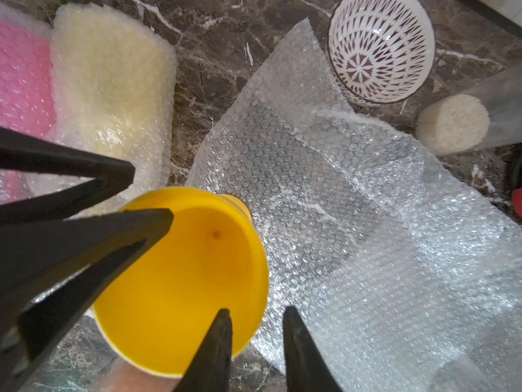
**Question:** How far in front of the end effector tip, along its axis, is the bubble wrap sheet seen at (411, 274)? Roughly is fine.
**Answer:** ~6 in

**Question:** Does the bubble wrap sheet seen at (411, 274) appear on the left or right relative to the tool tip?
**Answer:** right

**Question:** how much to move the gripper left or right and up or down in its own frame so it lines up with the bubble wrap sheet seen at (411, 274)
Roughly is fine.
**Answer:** right 8 in, down 5 in

